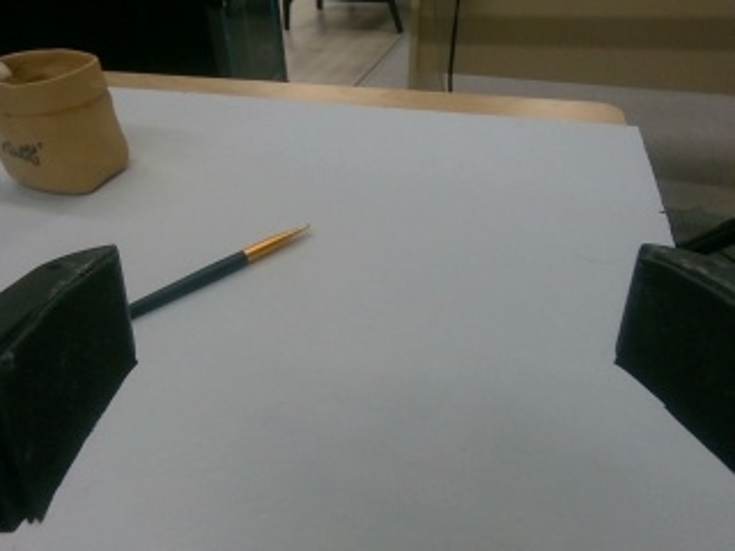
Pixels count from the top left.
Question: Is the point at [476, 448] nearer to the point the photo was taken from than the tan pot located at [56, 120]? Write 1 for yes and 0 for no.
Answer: 1

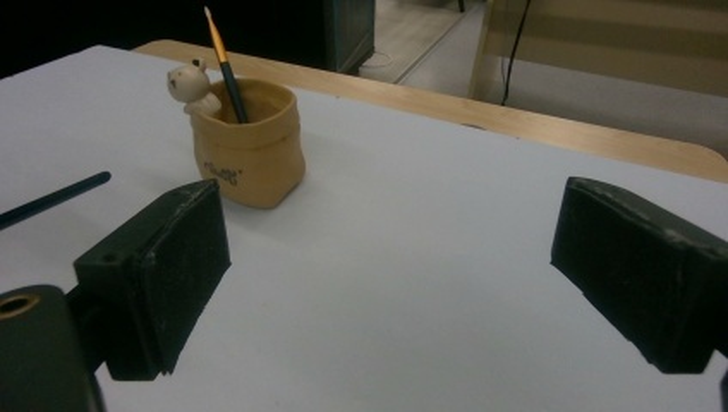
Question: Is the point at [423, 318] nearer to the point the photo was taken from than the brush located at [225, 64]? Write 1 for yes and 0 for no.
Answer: 1

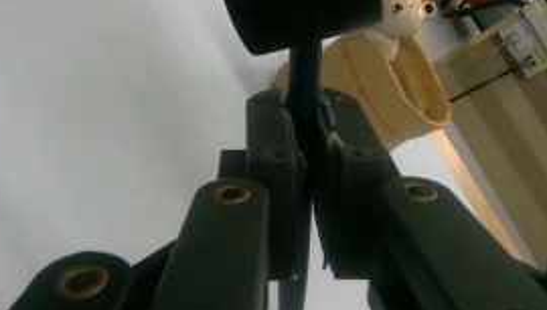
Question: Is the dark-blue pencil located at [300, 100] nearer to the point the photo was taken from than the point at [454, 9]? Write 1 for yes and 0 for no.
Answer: 1

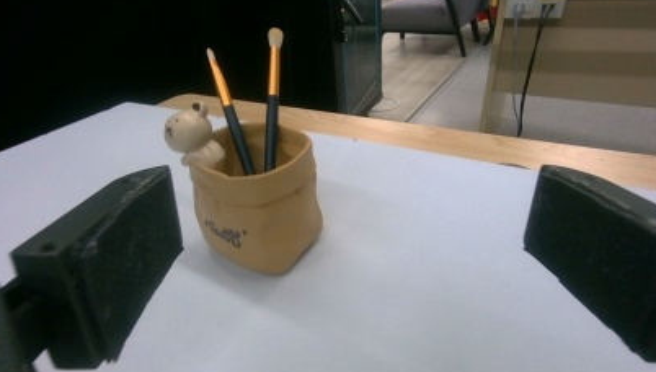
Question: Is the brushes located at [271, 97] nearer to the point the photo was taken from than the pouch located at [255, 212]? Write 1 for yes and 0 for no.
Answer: 0

